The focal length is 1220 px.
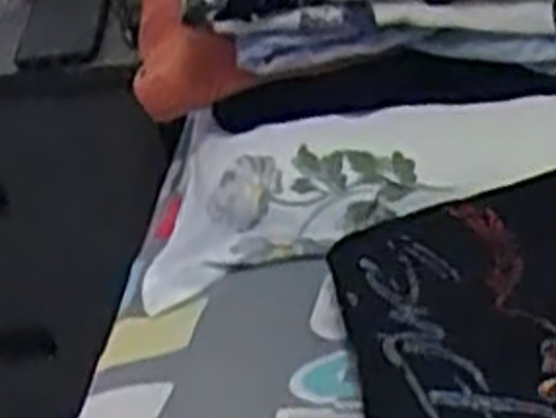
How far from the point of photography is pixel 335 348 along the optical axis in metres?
0.82

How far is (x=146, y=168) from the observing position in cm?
122.8

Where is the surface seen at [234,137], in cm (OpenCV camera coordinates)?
(-3.4, -5.6, 95.3)

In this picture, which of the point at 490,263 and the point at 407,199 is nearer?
the point at 490,263

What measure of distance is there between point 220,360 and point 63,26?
1.987ft

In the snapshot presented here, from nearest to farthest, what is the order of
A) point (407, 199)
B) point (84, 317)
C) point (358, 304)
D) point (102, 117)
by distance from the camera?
point (358, 304), point (407, 199), point (102, 117), point (84, 317)

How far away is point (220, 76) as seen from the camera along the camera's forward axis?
906mm

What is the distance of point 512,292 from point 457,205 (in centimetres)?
11.7

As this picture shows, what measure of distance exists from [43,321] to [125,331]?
496mm

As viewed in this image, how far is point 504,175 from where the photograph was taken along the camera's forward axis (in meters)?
0.87

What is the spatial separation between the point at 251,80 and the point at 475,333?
11.33 inches

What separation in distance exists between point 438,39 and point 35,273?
65.2 cm

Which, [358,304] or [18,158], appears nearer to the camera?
[358,304]

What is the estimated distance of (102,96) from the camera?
1181 mm

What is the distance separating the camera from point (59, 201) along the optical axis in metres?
1.30

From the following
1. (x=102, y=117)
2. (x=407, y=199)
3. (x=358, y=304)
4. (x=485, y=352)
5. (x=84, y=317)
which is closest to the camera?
(x=485, y=352)

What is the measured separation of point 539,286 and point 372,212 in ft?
0.57

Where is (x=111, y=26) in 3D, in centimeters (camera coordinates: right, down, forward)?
(-17.5, -19.3, 129.7)

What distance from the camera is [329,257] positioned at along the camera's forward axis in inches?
34.09

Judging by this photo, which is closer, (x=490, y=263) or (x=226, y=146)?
(x=490, y=263)

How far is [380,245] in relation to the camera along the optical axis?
833mm

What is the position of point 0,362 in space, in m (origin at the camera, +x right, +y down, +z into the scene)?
(-0.320, 0.177, 1.450)

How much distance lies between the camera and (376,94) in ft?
3.04
